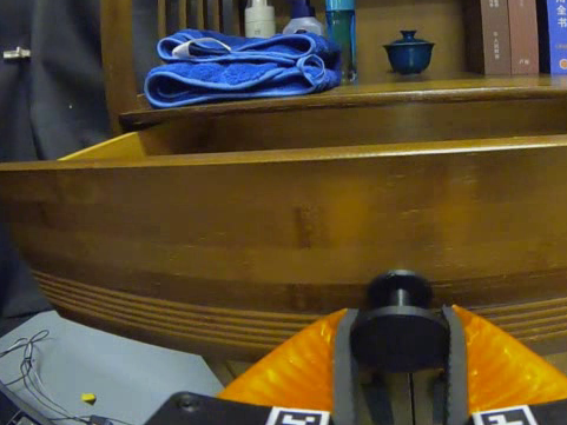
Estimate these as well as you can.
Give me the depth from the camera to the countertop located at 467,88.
about 9.9 inches
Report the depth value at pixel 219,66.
about 12.8 inches
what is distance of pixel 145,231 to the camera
about 7.0 inches
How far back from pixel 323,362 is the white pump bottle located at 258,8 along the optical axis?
about 13.7 inches
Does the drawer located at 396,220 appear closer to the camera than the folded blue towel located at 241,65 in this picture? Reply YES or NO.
YES
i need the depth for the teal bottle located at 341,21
about 17.0 inches
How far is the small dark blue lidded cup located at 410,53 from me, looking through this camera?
about 17.5 inches
